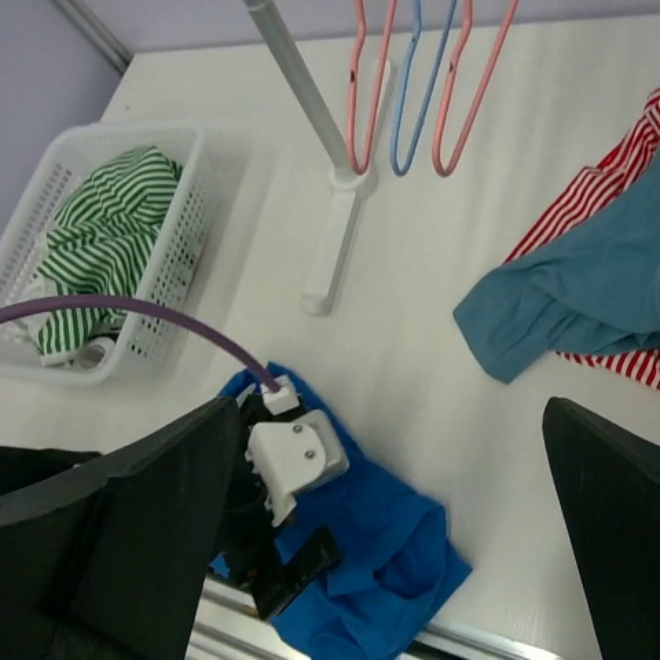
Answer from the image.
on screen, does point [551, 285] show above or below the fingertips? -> above
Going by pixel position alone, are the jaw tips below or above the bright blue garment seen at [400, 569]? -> above
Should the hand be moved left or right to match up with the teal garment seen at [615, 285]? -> right
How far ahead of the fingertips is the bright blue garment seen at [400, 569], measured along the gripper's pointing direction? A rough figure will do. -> 6 centimeters
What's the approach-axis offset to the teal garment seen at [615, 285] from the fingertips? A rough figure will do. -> 27 centimeters
